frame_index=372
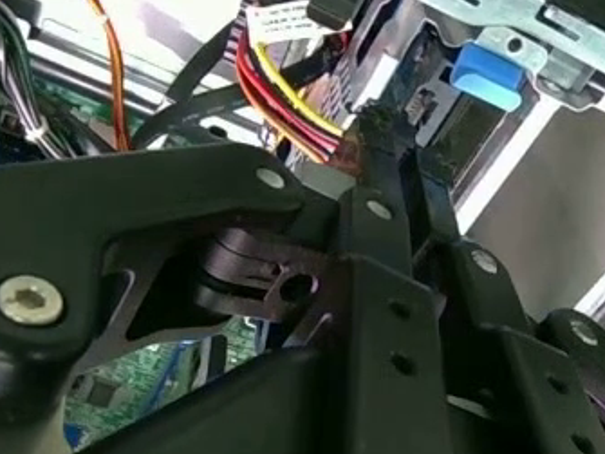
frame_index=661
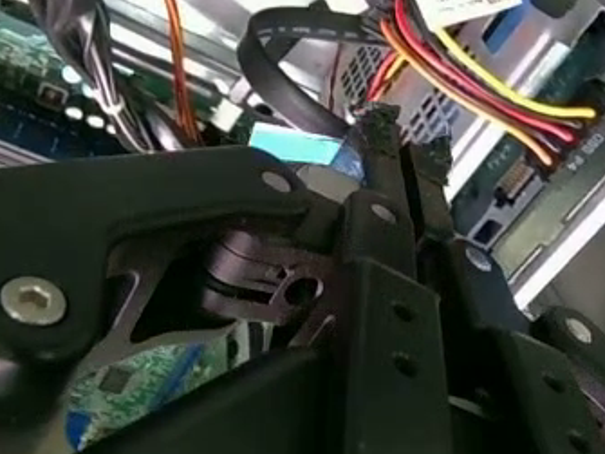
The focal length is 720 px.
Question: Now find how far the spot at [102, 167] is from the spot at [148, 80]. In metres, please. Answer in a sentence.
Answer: The 3D distance between the spot at [148, 80] and the spot at [102, 167] comes to 0.232m.

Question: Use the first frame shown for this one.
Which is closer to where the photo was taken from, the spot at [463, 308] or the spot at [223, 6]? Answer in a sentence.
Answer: From the camera's viewpoint, the closer of the spot at [463, 308] and the spot at [223, 6] is the spot at [463, 308].

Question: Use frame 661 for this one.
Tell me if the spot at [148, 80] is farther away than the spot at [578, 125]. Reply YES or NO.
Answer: YES

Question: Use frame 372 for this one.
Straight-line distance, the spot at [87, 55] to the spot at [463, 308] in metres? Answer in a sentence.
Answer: The distance from the spot at [87, 55] to the spot at [463, 308] is 0.262m.

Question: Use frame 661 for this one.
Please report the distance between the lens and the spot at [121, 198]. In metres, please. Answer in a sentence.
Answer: Looking through the camera, the spot at [121, 198] is about 0.092m away.

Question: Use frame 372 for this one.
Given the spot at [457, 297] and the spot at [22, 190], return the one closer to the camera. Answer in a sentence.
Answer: The spot at [457, 297] and the spot at [22, 190] differ in depth, and the closer of them is the spot at [22, 190].

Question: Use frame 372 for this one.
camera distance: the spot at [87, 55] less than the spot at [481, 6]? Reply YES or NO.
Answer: NO

